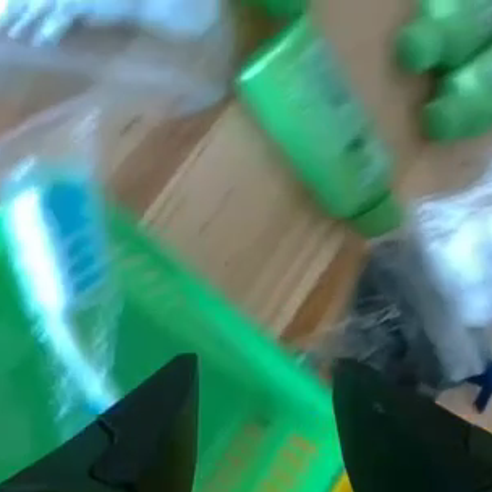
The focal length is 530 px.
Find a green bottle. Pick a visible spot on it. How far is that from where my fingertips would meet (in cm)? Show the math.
Where the fingertips would meet: pixel (267, 387), depth: about 11.0 cm
Green bottle: pixel (300, 99), depth: about 20.6 cm
Forward = object depth - fingertip depth = 20.6 - 11.0 = 9.6 cm
Right of the fingertips: about 2.2 cm
Down from the fingertips: about -9.6 cm
Total distance = sqrt(forward^2 + right^2 + down^2) = sqrt(9.6^2 + 2.2^2 + (-9.6)^2) = 13.8 cm
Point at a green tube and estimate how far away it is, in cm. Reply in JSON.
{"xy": [462, 38], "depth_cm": 24.4}
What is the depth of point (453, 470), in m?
0.063
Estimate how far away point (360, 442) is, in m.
0.089
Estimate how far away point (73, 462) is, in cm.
6.3
